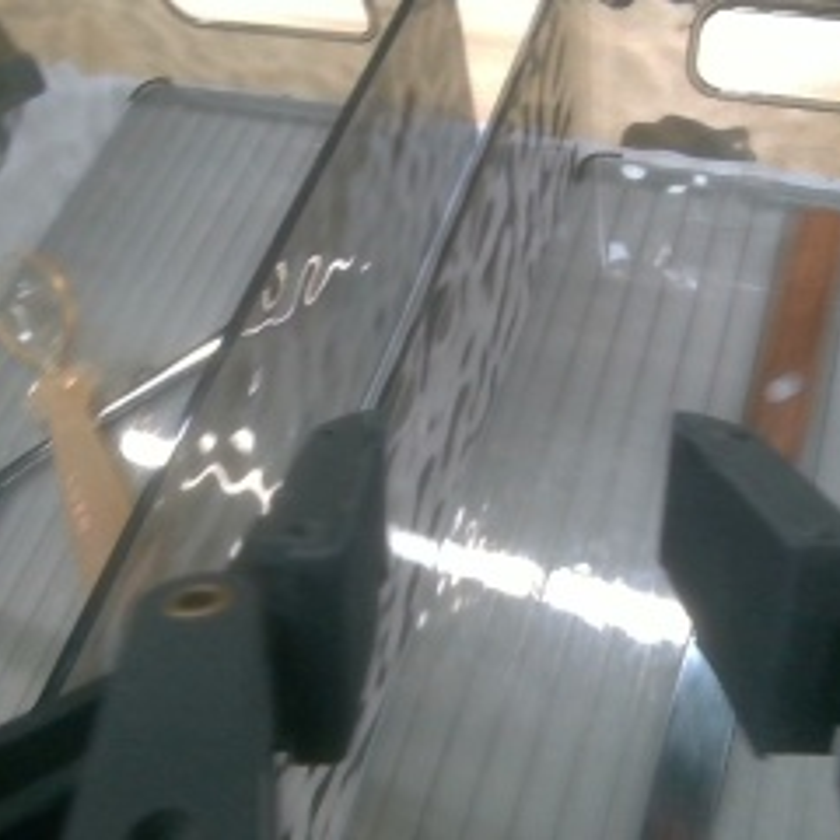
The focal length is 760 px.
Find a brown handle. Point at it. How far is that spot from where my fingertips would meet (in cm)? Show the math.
Where the fingertips would meet: pixel (517, 465), depth ≈ 11.2 cm
Brown handle: pixel (817, 264), depth ≈ 22.8 cm
Forward = object depth - fingertip depth = 22.8 - 11.2 = 11.6 cm
Right of the fingertips ≈ 9.9 cm
Down from the fingertips ≈ -5.4 cm
Distance = √(forward² + right² + down²) = √(11.6² + 9.9² + (-5.4)²) = 16.2 cm
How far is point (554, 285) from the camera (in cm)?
23.8
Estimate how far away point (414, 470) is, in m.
0.17
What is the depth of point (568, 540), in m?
0.20
